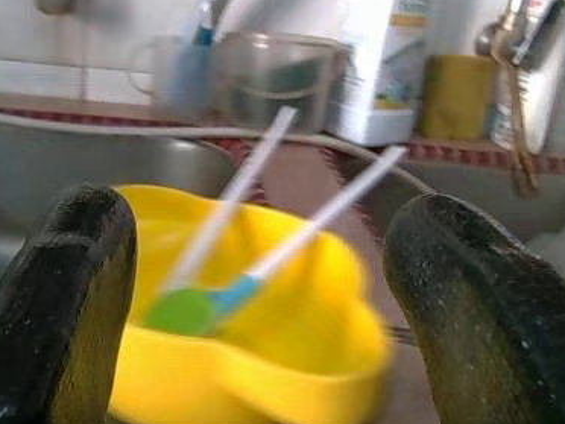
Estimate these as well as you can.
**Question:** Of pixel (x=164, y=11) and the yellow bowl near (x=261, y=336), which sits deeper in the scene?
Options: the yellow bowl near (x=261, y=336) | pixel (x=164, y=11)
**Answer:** pixel (x=164, y=11)

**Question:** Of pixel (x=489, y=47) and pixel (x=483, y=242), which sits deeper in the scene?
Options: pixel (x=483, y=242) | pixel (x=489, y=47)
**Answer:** pixel (x=489, y=47)

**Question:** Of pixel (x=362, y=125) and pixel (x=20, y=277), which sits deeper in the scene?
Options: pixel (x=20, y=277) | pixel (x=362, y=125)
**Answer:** pixel (x=362, y=125)

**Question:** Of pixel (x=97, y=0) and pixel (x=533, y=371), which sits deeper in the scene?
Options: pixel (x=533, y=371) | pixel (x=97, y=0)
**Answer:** pixel (x=97, y=0)

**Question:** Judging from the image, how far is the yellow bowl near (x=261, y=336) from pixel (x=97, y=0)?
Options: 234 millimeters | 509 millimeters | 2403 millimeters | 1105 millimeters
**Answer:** 509 millimeters

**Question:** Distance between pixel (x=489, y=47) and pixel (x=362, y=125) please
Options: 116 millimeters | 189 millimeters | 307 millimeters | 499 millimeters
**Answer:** 189 millimeters

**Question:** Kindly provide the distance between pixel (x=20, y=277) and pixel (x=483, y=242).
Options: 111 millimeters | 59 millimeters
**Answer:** 59 millimeters

